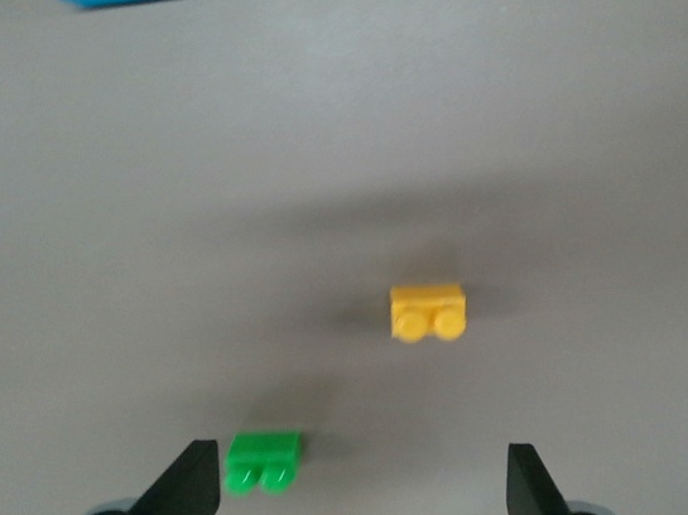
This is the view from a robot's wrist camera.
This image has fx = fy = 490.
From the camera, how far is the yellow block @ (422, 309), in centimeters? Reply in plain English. The yellow block @ (422, 309) is at a depth of 40.7 cm.
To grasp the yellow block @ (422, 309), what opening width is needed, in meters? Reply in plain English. The yellow block @ (422, 309) has a width of 0.061 m.
